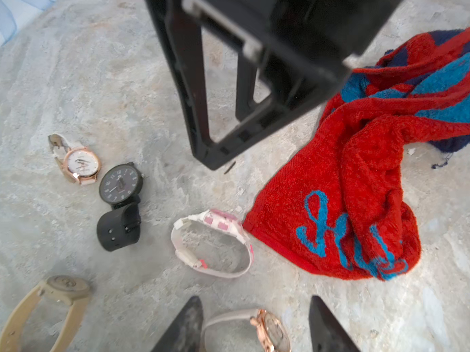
Question: To guide a person at the camera from the white strap at pixel x=223, y=222 to the black watch at pixel x=122, y=183, do I say go right or left?
Answer: left

Question: If the white strap at pixel x=223, y=222 were spun around to face directly toward the black watch at pixel x=122, y=183, which side of the picture would it be facing, right or left?
Answer: left

